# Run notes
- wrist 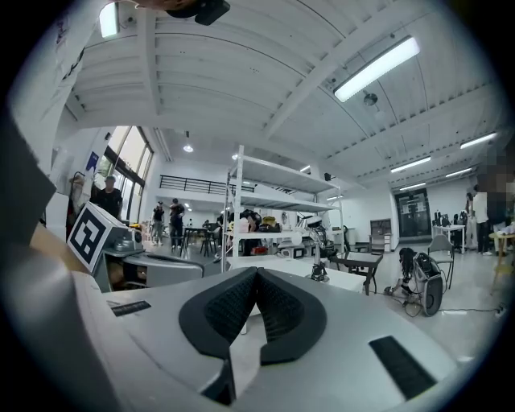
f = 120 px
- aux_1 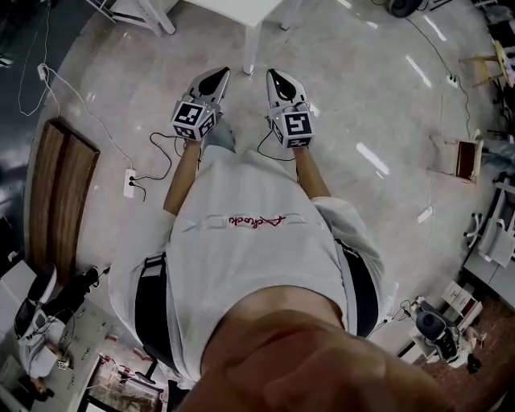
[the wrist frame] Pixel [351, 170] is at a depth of 11 ft.
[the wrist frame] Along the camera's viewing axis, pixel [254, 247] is 7 ft out.
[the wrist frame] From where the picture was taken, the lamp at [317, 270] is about 2 ft away.
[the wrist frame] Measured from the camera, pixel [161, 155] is 18 ft away.
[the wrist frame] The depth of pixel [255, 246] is 7 ft.
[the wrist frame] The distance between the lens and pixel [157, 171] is 18 ft.
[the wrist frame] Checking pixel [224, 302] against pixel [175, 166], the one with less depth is pixel [224, 302].
